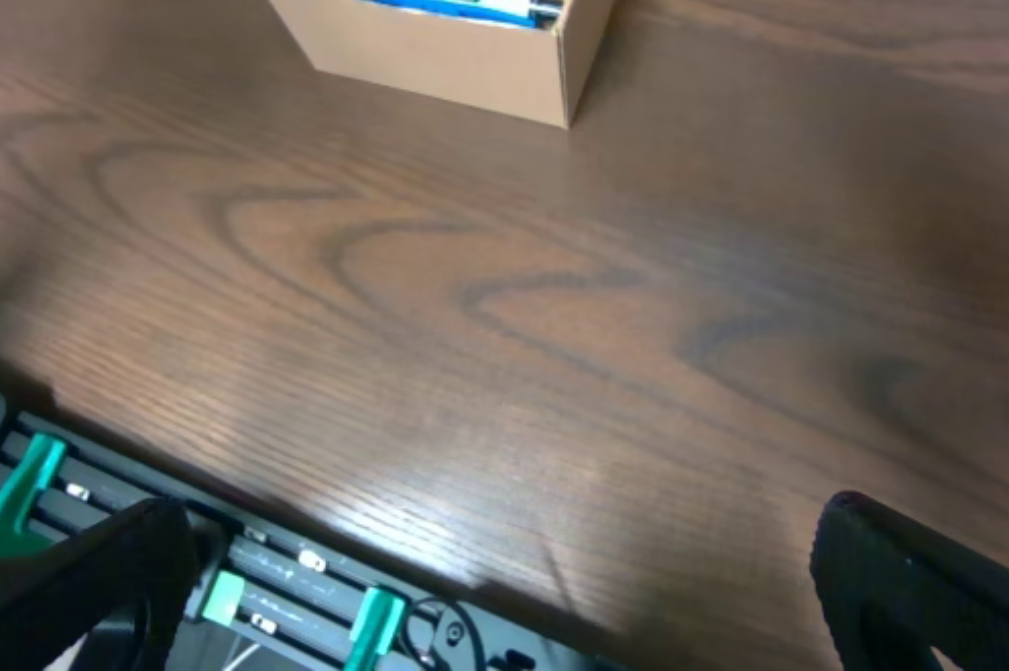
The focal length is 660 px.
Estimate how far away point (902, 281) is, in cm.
37.7
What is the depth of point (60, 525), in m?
0.39
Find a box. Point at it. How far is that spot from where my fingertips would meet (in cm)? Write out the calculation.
Where the fingertips would meet: at (495, 544), depth ~ 9.5 cm
Box: at (505, 70), depth ~ 38.9 cm
Ahead = object depth - fingertip depth = 38.9 - 9.5 = 29.4 cm
Right of the fingertips ~ 0.5 cm
Down from the fingertips ~ -17.2 cm
Distance = sqrt(ahead**2 + right**2 + down**2) = sqrt(29.4**2 + 0.5**2 + (-17.2)**2) = 34.1 cm
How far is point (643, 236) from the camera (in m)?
0.41
